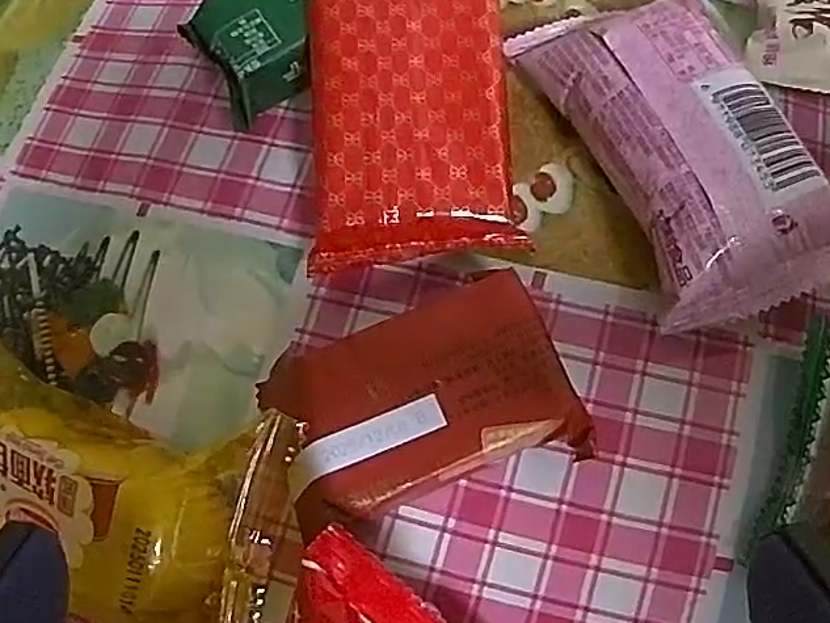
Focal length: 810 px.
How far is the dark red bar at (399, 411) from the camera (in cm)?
18.8
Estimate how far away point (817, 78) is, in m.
0.209
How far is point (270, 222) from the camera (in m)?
0.237
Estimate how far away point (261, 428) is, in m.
0.184
